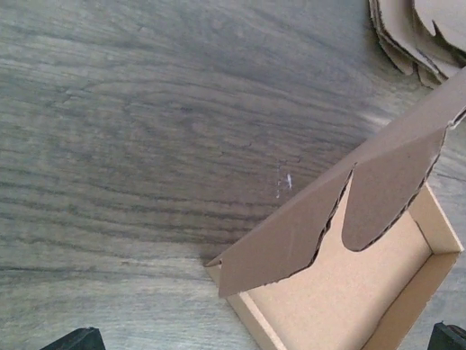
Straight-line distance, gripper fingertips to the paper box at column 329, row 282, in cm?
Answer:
19.6 cm
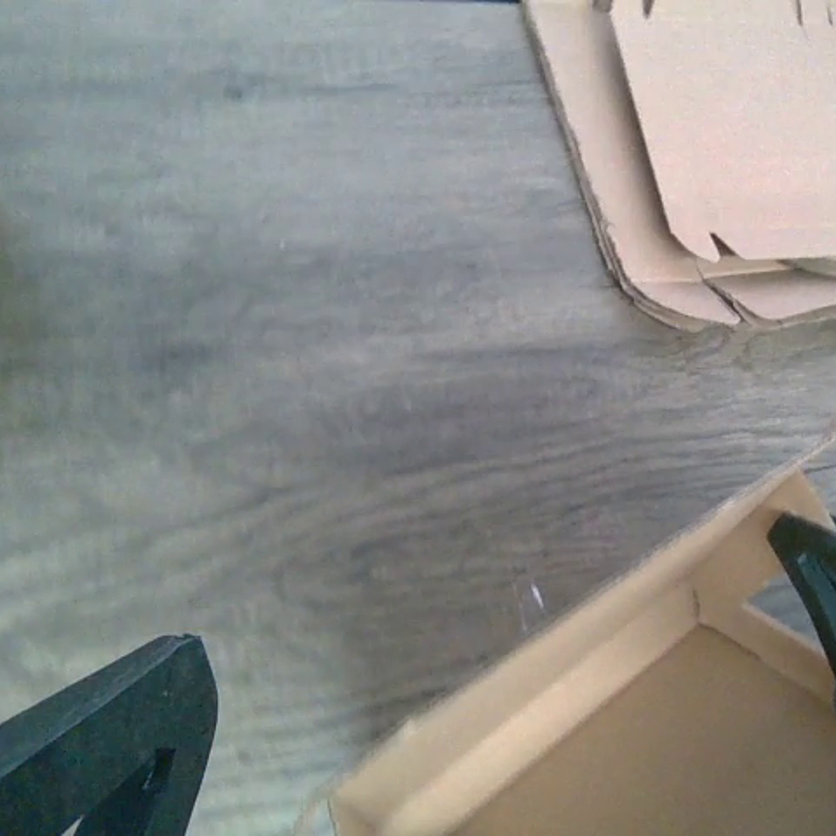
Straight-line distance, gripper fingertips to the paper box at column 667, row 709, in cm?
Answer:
25.7 cm
